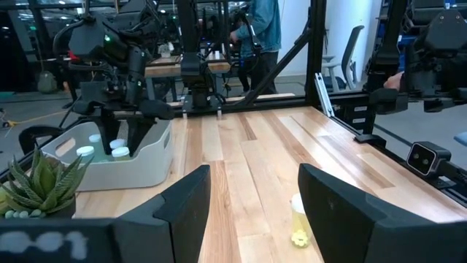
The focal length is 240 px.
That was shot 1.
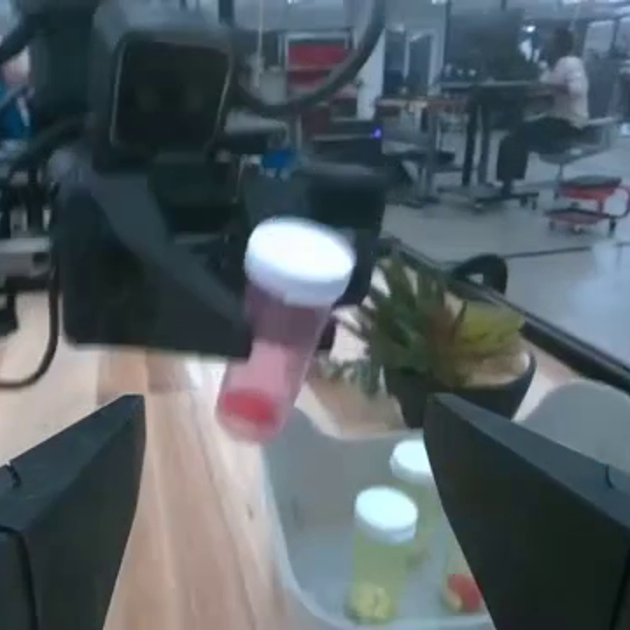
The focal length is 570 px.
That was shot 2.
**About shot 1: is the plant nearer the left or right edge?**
left

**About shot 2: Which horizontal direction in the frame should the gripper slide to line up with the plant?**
right

